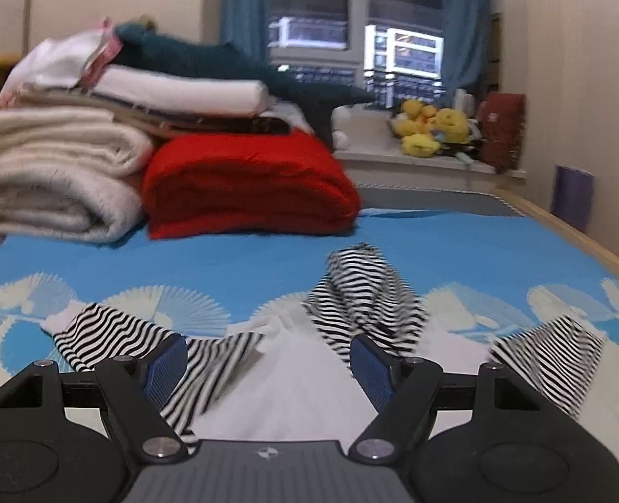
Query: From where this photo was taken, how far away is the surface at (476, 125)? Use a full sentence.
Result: By my estimate, the surface at (476, 125) is 61.1 in from the camera.
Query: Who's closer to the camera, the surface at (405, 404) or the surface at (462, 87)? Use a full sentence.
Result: Of the surface at (405, 404) and the surface at (462, 87), the shallower in depth is the surface at (405, 404).
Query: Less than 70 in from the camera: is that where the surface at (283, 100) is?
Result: Yes.
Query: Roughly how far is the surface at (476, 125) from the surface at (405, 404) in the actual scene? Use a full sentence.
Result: The estimated distance from the surface at (405, 404) to the surface at (476, 125) is 70.6 in.
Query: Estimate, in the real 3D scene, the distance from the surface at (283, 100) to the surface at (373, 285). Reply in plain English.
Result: Straight-line distance, the surface at (283, 100) to the surface at (373, 285): 26.4 in.
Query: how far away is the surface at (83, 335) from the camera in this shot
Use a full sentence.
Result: The camera is separated from the surface at (83, 335) by 19.8 in.
